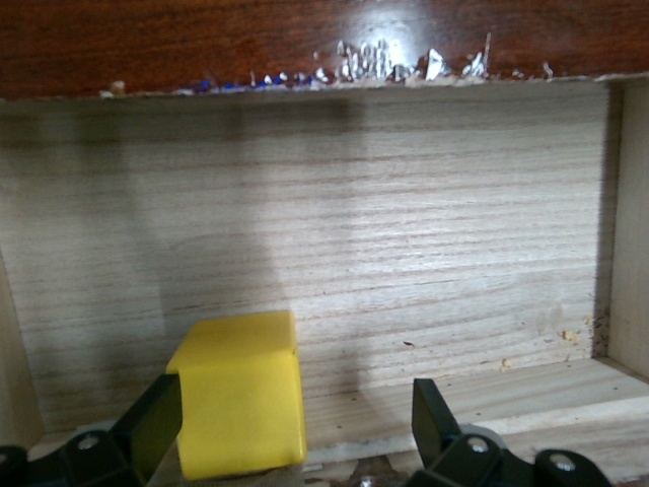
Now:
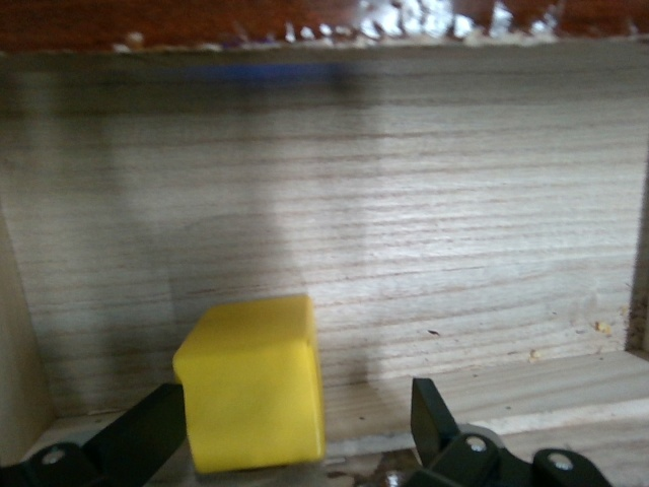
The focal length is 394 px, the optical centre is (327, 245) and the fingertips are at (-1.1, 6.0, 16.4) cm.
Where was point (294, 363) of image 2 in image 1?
[279, 372]
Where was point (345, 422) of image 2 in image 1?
[322, 431]
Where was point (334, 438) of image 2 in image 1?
[312, 446]
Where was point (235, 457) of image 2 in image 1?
[222, 462]
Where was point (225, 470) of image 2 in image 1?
[210, 477]
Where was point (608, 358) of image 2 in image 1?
[576, 365]
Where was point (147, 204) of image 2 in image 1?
[134, 226]
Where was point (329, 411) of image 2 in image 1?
[307, 420]
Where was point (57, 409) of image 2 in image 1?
[45, 425]
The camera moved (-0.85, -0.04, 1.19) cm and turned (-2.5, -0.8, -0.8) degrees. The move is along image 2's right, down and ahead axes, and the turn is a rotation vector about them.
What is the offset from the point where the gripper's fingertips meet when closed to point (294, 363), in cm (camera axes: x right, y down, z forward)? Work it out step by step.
Same point in image 1: (279, 372)
Lens distortion: small
Corrected for the turn = (279, 372) rotated by (2.5, 0.8, 0.8) degrees = (284, 352)
Disparity in y = 352 − 363 = -11 px
Pixels from centre = 352 − 245 = 107 px
Depth = (focal length × move down − pixels from centre × move ahead) ÷ disparity = (394 × (-0.04) − 107 × 1.19) ÷ (-11) = (-15.76 − 127.33) ÷ (-11) = -143.09 ÷ (-11) = 13.0 cm
Right of the camera = (x − centre x) × depth ÷ focal length = (294 − 327) × 13.0 ÷ 394 = -1.1 cm
Down from the camera = (y − centre y) × depth ÷ focal length = (363 − 245) × 13.0 ÷ 394 = 3.9 cm
Offset = (right, down, depth) − fingertips = (-1.1, 3.9, 13.0) − (-1.1, 6.0, 16.4) = (0.0, -2.1, -3.4) cm
Between the fingers? no
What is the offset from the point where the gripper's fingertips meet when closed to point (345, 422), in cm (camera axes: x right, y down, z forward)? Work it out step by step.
Same point in image 1: (322, 431)
Lens distortion: small
Corrected for the turn = (322, 431) rotated by (2.5, 0.8, 0.8) degrees = (325, 410)
Disparity in x = 325 − 345 = -20 px
Pixels from centre = 325 − 327 = -2 px
Depth = (focal length × move right − pixels from centre × move ahead) ÷ disparity = (394 × (-0.85) − (-2) × 1.19) ÷ (-20) = (-334.9 − (-2.38)) ÷ (-20) = -332.52 ÷ (-20) = 16.6 cm
Right of the camera = (x − centre x) × depth ÷ focal length = (345 − 327) × 16.6 ÷ 394 = 0.8 cm
Down from the camera = (y − centre y) × depth ÷ focal length = (422 − 245) × 16.6 ÷ 394 = 7.5 cm
Offset = (right, down, depth) − fingertips = (0.8, 7.5, 16.6) − (-1.1, 6.0, 16.4) = (1.9, 1.5, 0.2) cm
Between the fingers? maybe
